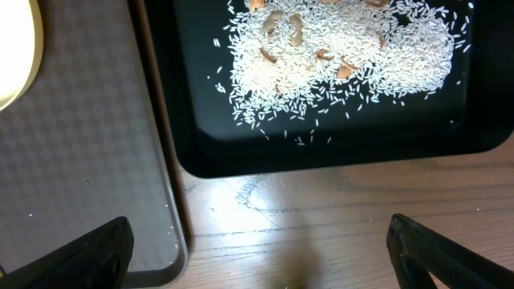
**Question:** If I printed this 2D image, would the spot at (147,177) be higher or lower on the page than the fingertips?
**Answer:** higher

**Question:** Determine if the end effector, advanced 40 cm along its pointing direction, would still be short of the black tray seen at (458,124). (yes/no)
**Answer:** no

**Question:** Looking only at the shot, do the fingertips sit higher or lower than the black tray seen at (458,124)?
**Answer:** lower

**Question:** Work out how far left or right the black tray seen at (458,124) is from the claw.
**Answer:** right 18.8 cm

